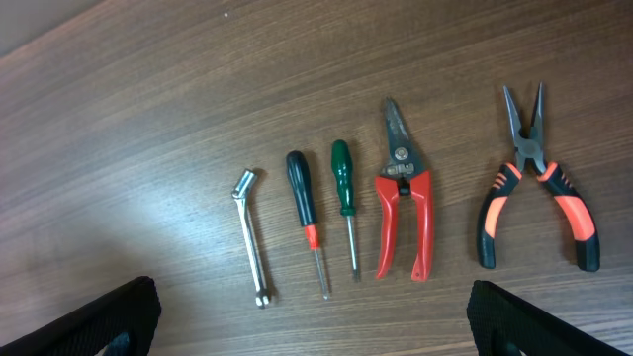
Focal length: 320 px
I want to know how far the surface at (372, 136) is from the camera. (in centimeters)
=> I'd say 32.2 centimeters.
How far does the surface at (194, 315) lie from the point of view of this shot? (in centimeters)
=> Somewhere near 35.8 centimeters.
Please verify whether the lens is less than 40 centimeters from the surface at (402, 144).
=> yep
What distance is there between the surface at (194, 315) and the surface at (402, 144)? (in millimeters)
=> 291 millimeters
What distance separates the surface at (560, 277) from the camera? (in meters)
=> 0.267 meters or so.
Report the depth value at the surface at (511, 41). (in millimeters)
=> Estimated at 295 millimeters.
